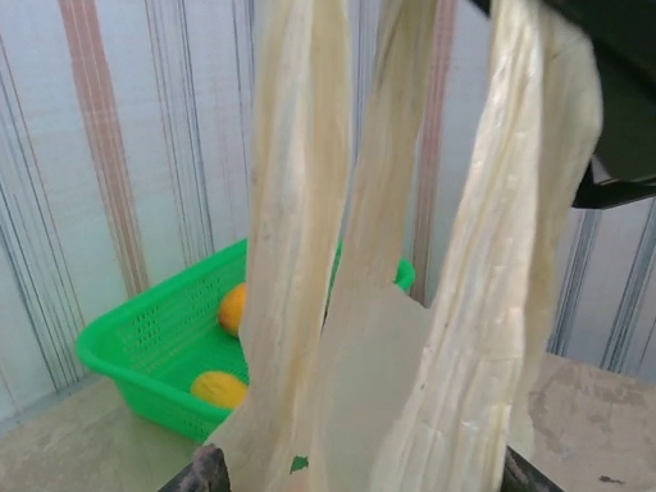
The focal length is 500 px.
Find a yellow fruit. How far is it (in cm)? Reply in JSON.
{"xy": [229, 313], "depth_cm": 64.2}
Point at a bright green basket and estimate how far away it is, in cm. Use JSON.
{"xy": [162, 338], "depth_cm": 60.8}
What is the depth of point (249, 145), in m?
0.784
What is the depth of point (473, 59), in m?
0.629
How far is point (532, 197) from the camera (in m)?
0.073
